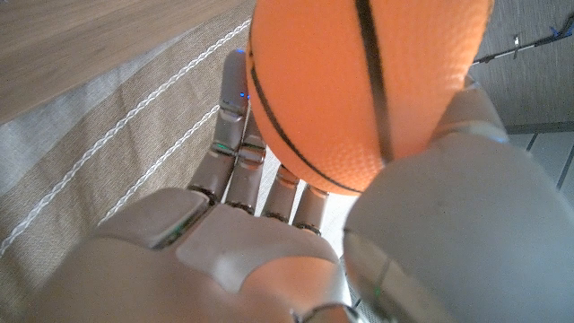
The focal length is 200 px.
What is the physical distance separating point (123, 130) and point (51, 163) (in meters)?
0.137

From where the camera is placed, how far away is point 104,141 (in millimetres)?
434

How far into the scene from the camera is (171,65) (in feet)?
1.562

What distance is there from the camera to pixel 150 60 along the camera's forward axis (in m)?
0.457

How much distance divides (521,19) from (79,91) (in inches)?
84.61

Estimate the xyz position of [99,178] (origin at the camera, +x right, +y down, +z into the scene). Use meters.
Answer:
(-0.416, 0.020, 0.436)

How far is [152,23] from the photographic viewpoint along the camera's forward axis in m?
0.383

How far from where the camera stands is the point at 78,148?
41.9 centimetres

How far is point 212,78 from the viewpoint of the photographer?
1.690ft

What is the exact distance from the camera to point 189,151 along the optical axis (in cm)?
51.0

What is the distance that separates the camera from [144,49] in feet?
1.439

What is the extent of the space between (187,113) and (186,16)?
0.190 m

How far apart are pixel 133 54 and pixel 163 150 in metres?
0.195

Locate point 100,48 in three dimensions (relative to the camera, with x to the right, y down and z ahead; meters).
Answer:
(-0.329, -0.193, 0.347)

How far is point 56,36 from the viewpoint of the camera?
276mm

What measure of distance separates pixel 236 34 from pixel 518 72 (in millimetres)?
1954

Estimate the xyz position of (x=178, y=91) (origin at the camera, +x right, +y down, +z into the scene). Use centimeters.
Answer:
(-27.2, -17.2, 48.6)

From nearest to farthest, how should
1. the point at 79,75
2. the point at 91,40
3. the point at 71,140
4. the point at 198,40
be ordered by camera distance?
the point at 91,40
the point at 79,75
the point at 71,140
the point at 198,40

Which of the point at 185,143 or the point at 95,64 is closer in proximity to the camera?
the point at 95,64

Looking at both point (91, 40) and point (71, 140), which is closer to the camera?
point (91, 40)

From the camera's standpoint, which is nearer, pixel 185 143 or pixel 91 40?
pixel 91 40

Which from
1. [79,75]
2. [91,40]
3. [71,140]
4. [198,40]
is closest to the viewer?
[91,40]

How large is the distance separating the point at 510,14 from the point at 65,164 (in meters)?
2.213
